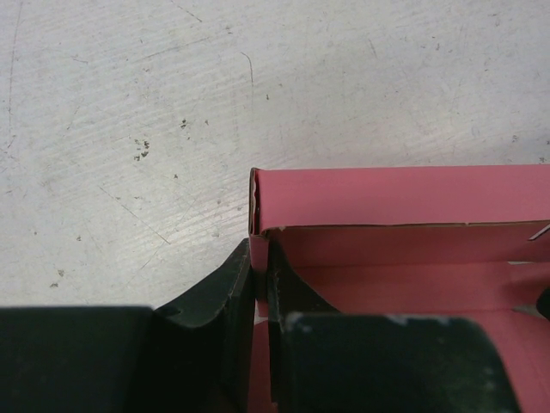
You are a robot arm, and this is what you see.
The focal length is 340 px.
Q: What's the spatial distance between point <105, 205> and point <219, 145>? Measure in centimetres.
A: 6.7 cm
Q: point <326, 222> or point <454, 255> nearer to camera
A: point <326, 222>
Q: Measure point <429, 243> to point <326, 222>, straight line. Measure in centimetres.
A: 6.6 cm
